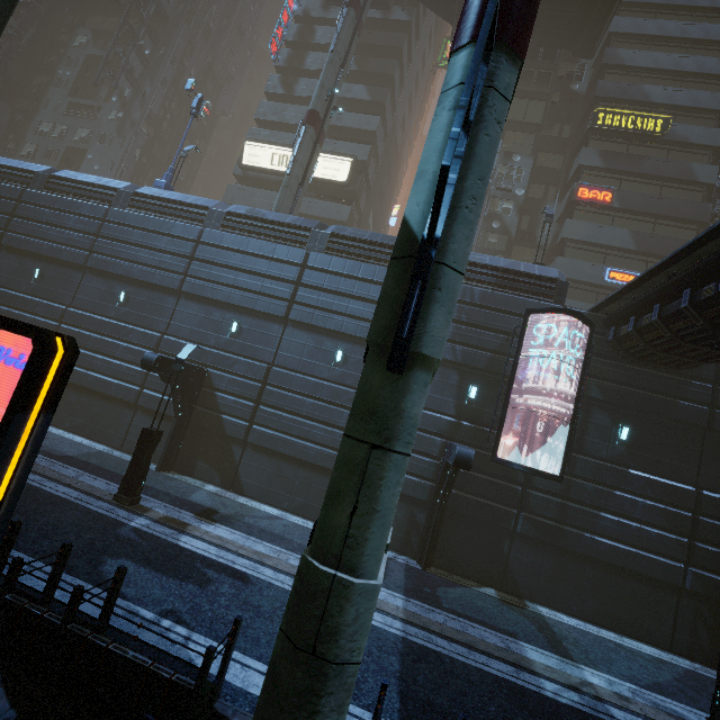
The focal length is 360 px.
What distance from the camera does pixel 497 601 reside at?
13.0m

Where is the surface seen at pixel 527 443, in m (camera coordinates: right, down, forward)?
(6.84, 3.43, 14.75)

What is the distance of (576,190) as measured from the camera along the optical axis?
26.3m

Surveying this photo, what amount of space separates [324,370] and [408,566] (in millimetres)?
8702

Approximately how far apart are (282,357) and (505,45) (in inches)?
577

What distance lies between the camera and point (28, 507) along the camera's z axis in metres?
9.80

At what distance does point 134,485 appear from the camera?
11719mm

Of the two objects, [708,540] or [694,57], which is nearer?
[708,540]

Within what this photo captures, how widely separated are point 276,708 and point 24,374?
4182 mm

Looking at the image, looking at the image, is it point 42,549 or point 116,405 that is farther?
point 116,405

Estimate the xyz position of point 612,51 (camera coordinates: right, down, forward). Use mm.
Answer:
(19677, -24059, 28047)

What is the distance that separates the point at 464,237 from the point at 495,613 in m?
13.2

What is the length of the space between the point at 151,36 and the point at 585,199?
48569 mm

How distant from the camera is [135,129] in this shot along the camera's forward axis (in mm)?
39531

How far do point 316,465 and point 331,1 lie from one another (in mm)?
41932

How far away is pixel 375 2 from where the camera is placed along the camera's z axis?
32.6 meters

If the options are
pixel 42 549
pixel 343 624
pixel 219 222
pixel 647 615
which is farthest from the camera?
pixel 219 222

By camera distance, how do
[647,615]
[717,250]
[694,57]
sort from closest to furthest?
[717,250]
[647,615]
[694,57]

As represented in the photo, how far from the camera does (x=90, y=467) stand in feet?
46.3

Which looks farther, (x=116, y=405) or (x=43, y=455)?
(x=116, y=405)

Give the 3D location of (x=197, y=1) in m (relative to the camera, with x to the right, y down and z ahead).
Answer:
(-19.39, -42.74, 42.94)

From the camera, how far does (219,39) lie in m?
47.9

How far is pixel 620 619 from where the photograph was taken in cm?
1339
